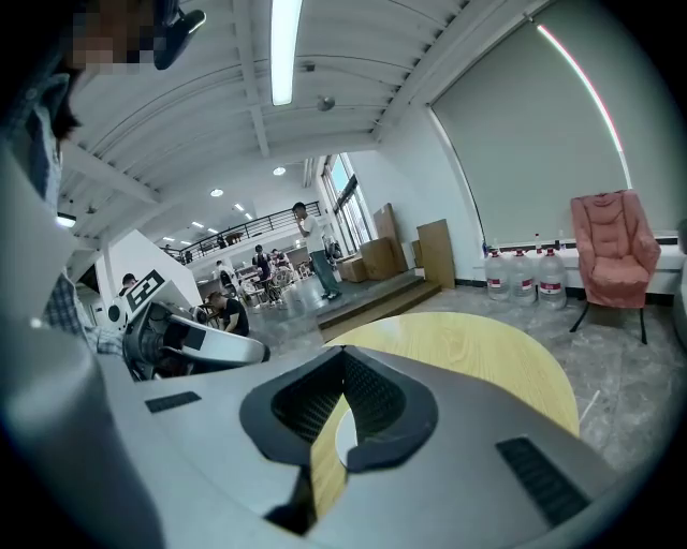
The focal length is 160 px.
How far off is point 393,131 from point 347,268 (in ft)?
8.600

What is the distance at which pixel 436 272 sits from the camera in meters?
2.269

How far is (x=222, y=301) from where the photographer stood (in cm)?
192.3

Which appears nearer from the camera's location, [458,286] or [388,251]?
[458,286]

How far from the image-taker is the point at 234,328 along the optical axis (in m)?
1.891

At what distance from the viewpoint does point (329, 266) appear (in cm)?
261.8

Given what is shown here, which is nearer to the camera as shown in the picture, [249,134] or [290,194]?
[249,134]

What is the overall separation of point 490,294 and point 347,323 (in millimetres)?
1708

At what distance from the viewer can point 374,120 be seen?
81.42 inches

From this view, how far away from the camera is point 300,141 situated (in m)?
2.102

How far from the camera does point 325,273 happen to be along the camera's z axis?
2593mm

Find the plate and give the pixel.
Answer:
[341, 432]

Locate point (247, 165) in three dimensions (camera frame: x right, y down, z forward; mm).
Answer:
(-1389, -1498, 1911)

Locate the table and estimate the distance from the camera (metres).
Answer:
(483, 355), 0.235 metres

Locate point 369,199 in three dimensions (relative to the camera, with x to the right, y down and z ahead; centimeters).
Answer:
(58.4, -156.5, 347.6)

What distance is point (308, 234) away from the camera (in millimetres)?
2521

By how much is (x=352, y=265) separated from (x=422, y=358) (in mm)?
2804

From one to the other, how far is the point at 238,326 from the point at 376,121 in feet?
12.398

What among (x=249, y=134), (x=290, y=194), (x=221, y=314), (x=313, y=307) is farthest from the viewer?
(x=290, y=194)
